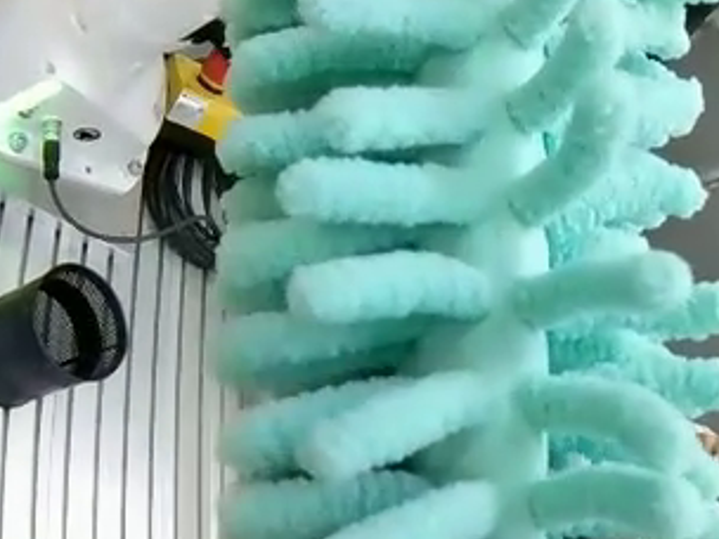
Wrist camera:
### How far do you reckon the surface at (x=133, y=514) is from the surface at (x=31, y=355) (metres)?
Approx. 0.191 m

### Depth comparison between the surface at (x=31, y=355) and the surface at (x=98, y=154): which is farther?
The surface at (x=98, y=154)

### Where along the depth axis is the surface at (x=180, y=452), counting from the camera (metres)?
Approx. 0.725 m

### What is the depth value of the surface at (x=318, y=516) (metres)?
Approx. 0.090 m

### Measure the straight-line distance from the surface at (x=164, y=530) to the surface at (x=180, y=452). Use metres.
Approx. 0.072 m

